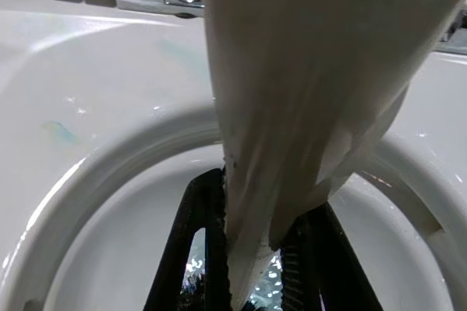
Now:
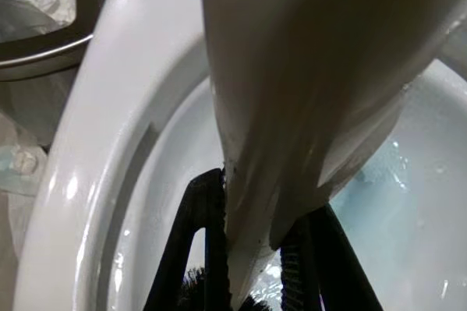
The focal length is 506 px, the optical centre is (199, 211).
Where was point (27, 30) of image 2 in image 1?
out of view
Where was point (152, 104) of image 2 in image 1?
[17, 290]
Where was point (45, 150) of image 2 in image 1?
out of view
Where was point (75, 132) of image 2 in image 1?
out of view
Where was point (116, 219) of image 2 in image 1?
out of view
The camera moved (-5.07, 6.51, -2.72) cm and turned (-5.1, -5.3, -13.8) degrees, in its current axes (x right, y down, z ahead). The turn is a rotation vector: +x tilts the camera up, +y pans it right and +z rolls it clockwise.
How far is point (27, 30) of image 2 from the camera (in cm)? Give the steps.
Match in image 1: out of view, so can't triangulate
Depth by eye ~ 50.4 cm
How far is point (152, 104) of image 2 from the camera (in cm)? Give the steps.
Match in image 1: (17, 290)
Lens distortion: small
Without the rotation = (17, 290) rotated by (5.1, 5.3, 13.8) degrees = (61, 205)
Shift in y = 205 - 104 = 101 px
Pixels from centre = 205 - 211 = -6 px
Depth = (focal length * move down - pixels from centre * move ahead) / shift = (506 * 6.51 - (-6) * (-2.72)) / 101 = (3294.06 - 16.32) / 101 = 3277.74 / 101 = 32.5 cm
